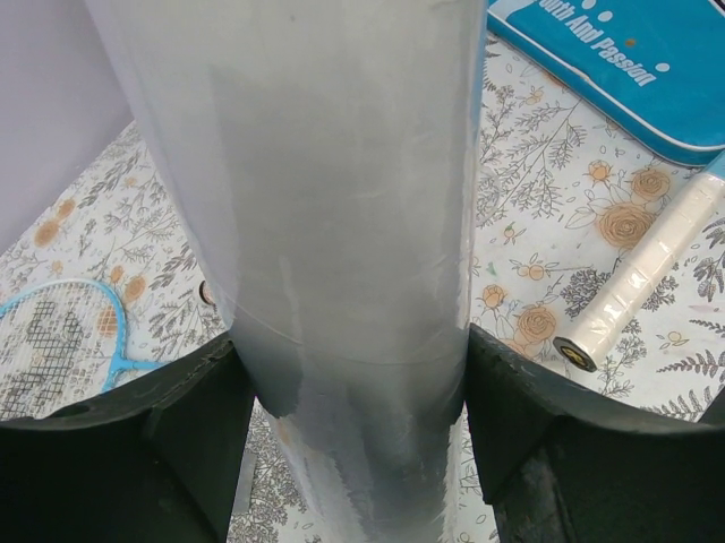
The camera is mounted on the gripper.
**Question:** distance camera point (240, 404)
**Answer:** 126 millimeters.

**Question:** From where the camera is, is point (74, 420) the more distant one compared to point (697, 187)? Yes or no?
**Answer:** No.

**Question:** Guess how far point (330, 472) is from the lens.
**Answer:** 122 millimeters.

